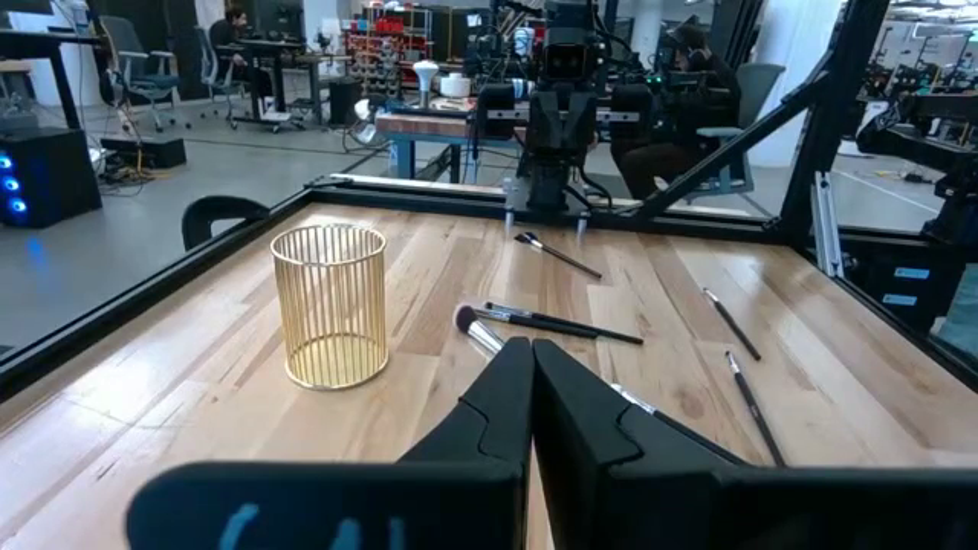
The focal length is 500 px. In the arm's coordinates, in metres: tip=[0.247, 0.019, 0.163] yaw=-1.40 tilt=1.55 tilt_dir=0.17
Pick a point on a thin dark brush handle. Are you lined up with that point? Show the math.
Thin dark brush handle: pixel (738, 376)
Where the gripper would land, going straight down: below the image
Error right in the image ≈ 0.201 m
Error up in the image ≈ 0.255 m
Image right, in the arm's axes = (cos(yaw), sin(yaw)) = (cos(-1.40), sin(-1.40)) = (0.170, -0.985)
Image up, in the arm's axes = (-sin(yaw), cos(yaw)) = (0.985, 0.170)
Move = error right × image right + error up × image up = 0.201 × (0.170, -0.985) + 0.255 × (0.985, 0.170) = (0.285, -0.155) m
Target = tip + move = (0.247, 0.019) + (0.285, -0.155) = (0.532, -0.136) m
Length of the move = √(0.285² + (-0.155)²) = 0.324 m
Lined up (within 0.02 m)? 0.324 ≥ 0.02, so no
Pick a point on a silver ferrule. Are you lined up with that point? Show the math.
Silver ferrule: pixel (480, 333)
Where the gripper would land, going straight down: below the image
Error right in the image ≈ -0.014 m
Error up in the image ≈ 0.291 m
Image right, in the arm's axes = (cos(yaw), sin(yaw)) = (cos(-1.40), sin(-1.40)) = (0.170, -0.985)
Image up, in the arm's axes = (-sin(yaw), cos(yaw)) = (0.985, 0.170)
Move = error right × image right + error up × image up = -0.014 × (0.170, -0.985) + 0.291 × (0.985, 0.170) = (0.284, 0.063) m
Target = tip + move = (0.247, 0.019) + (0.284, 0.063) = (0.531, 0.082) m
Length of the move = √(0.284² + 0.063²) = 0.291 m
Lined up (within 0.02 m)? 0.291 ≥ 0.02, so no
